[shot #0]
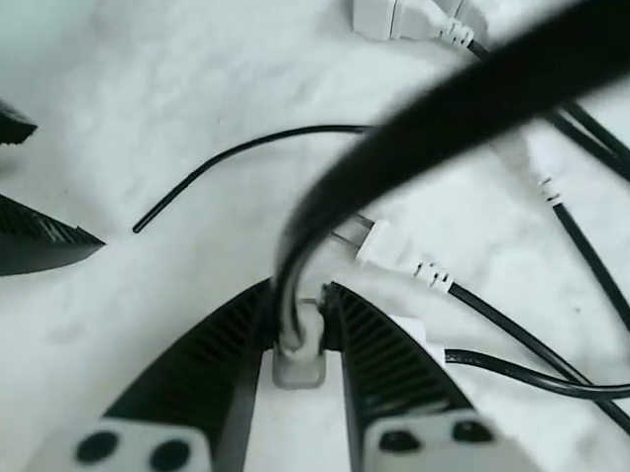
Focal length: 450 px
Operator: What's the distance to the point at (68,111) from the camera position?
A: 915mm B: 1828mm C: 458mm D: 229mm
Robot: D
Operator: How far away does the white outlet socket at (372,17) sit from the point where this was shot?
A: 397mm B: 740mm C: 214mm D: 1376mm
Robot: C
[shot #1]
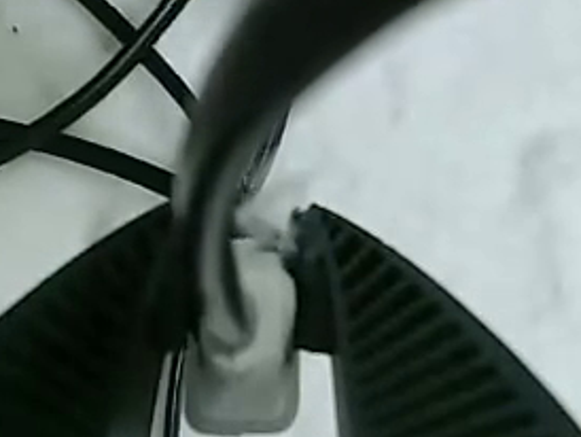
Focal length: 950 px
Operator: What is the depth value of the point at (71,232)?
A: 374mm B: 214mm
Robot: B
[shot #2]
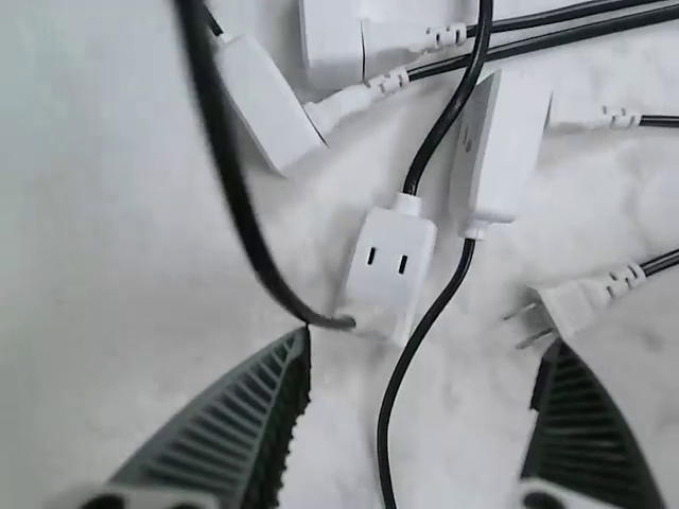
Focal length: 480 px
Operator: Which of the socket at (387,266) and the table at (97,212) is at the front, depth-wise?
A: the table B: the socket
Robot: B
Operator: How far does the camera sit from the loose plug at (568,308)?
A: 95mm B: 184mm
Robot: B
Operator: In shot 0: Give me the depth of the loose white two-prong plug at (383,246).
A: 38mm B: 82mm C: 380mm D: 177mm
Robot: D
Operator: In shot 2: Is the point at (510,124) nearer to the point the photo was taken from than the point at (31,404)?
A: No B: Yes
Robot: B
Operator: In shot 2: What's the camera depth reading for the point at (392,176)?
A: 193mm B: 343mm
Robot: A
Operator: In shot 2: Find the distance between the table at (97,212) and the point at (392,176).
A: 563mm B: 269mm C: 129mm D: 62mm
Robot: C
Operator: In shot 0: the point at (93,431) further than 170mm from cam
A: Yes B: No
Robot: B
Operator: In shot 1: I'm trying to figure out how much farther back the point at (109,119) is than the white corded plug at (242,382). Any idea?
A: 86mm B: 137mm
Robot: A
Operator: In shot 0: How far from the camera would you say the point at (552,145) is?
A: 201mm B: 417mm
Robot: A
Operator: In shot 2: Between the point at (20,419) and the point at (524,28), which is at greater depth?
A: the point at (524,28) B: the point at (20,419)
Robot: B
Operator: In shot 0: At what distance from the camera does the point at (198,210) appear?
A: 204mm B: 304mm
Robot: A
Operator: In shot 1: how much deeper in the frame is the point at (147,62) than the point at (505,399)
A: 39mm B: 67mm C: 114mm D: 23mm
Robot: C
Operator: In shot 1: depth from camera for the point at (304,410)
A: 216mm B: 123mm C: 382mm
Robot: A
